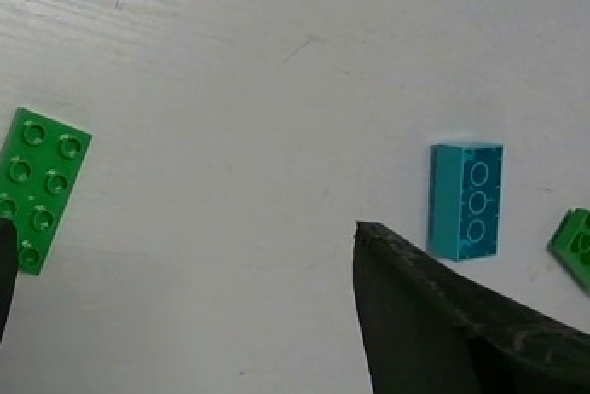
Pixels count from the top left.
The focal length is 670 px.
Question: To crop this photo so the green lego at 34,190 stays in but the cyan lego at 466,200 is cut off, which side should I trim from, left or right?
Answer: right

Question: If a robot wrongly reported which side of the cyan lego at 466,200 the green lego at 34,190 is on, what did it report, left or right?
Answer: right

